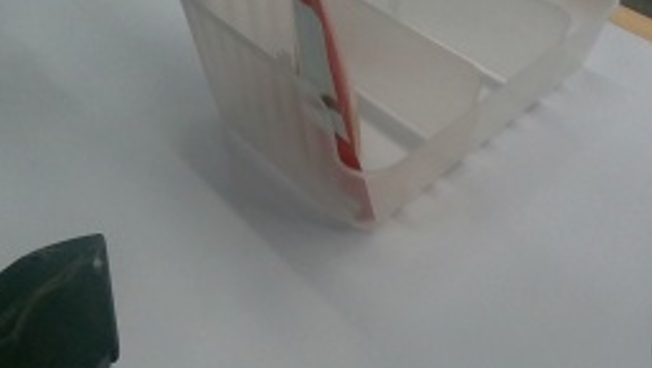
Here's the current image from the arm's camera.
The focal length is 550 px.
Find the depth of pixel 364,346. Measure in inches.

About 9.4 in

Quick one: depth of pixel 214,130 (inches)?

About 13.1 in

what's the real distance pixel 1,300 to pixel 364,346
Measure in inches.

About 7.6 in

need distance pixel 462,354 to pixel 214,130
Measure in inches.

About 7.6 in

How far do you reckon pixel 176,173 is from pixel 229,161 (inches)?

About 1.2 in

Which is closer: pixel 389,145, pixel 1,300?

Pixel 1,300

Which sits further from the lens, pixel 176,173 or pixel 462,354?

Pixel 176,173

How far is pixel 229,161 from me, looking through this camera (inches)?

About 12.5 in

